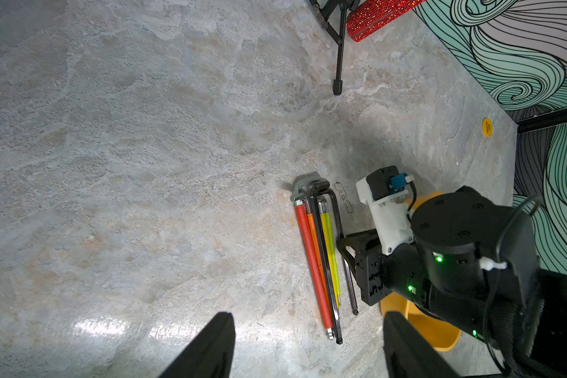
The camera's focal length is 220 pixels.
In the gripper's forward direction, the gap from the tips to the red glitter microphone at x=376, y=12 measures 0.31 metres.
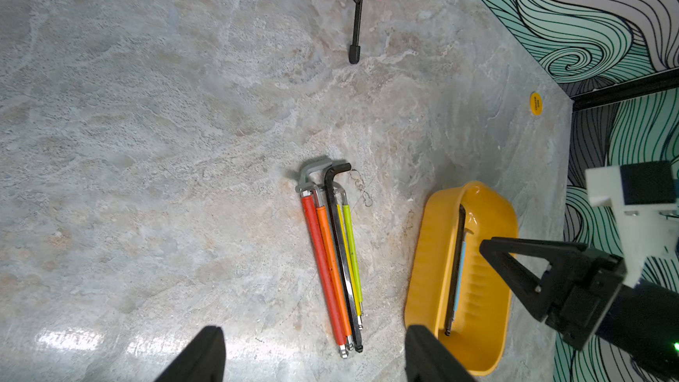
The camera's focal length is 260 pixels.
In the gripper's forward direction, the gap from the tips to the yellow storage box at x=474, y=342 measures 0.21 metres.
